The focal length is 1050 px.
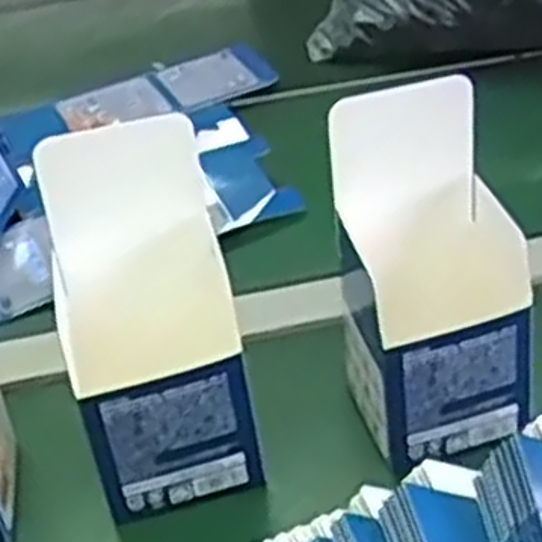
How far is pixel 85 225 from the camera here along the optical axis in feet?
1.69

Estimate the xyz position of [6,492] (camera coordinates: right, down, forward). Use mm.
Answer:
(-136, 114, 565)

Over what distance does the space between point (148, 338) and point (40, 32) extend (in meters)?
0.61

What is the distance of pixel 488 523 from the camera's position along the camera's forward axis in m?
0.41

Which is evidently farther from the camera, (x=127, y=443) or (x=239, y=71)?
(x=239, y=71)

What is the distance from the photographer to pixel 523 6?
0.84 m

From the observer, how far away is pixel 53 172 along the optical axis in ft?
1.69

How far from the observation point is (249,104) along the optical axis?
890mm

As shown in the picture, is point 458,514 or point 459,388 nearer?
point 458,514

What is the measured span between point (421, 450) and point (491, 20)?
443 mm

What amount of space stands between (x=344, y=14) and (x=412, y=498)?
592 millimetres

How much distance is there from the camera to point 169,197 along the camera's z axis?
517 mm

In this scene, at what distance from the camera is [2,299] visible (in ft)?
2.33

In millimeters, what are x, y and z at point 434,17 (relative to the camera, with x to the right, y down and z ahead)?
(137, -214, 866)

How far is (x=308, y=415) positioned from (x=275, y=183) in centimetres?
16.9

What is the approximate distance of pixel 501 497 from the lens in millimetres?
406

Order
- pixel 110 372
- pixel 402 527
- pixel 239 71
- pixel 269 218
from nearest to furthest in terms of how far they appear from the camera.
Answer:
pixel 402 527, pixel 110 372, pixel 269 218, pixel 239 71

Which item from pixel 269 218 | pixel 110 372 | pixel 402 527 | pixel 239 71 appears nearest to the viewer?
pixel 402 527

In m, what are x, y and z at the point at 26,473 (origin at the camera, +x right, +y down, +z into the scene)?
(-0.140, 0.116, 0.625)

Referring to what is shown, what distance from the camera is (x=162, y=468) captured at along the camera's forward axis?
0.54m

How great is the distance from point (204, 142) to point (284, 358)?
202mm

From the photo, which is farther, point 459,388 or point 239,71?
point 239,71

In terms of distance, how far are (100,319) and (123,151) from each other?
0.08m
